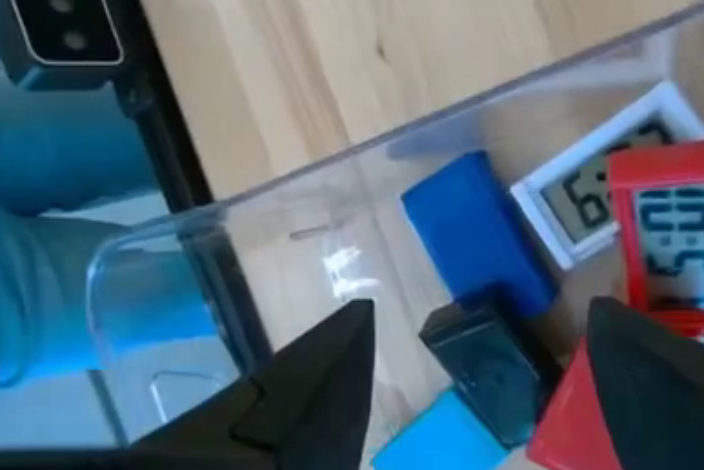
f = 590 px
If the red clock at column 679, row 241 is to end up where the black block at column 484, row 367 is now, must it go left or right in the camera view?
left
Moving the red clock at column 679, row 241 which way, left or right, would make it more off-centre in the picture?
right
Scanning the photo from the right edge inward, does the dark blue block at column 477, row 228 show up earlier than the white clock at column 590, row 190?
no
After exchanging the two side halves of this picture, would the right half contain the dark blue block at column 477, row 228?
no
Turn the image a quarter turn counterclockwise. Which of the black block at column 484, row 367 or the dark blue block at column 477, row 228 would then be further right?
the black block
